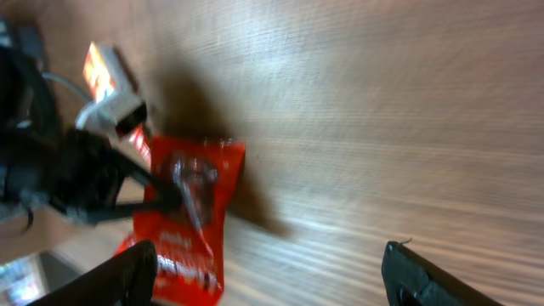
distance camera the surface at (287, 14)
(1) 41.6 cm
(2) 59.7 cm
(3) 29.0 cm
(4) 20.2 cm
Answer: (4) 20.2 cm
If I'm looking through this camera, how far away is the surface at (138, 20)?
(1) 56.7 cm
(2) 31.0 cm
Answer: (2) 31.0 cm
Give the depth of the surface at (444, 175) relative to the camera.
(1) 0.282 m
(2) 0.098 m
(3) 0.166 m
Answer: (3) 0.166 m
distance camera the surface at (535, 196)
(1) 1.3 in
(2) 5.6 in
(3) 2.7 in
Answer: (2) 5.6 in
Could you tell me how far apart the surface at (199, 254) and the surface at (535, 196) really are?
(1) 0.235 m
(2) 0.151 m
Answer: (1) 0.235 m
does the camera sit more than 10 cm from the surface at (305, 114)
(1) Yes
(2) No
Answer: (1) Yes
